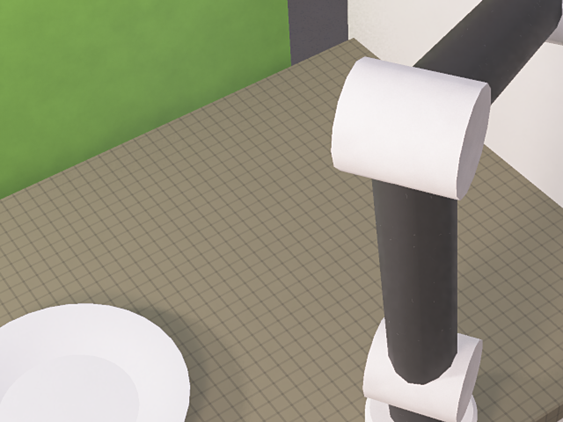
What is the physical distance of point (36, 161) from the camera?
162.9cm

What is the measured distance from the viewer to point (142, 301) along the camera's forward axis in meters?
1.260

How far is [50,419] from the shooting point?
1155 mm

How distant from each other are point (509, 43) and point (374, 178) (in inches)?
6.45

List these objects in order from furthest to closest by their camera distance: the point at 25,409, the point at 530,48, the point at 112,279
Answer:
the point at 112,279, the point at 25,409, the point at 530,48

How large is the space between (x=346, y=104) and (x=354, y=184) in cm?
59.7

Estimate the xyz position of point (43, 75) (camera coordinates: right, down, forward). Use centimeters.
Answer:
(-30.4, -17.4, 155.2)

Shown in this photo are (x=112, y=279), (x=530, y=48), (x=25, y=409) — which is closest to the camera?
(x=530, y=48)

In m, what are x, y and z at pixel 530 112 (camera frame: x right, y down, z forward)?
(0.267, -0.105, 1.298)

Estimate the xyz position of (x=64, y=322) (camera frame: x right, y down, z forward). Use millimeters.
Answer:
(-219, 112, 1224)

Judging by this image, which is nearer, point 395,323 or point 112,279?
point 395,323

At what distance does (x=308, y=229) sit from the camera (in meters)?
1.321

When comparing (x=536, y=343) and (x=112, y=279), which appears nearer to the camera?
(x=536, y=343)

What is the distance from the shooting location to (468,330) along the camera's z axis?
1.211 metres

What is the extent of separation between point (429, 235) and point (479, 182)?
20.71 inches

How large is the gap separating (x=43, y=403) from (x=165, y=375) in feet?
0.395

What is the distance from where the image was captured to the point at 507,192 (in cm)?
134.6

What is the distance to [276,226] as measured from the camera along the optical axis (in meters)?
1.327

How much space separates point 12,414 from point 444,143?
0.593 m

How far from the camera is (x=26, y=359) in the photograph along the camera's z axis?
1.204 metres

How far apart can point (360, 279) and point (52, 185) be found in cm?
38.0

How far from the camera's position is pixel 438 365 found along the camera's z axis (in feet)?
3.289

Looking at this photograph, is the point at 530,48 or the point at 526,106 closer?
the point at 530,48
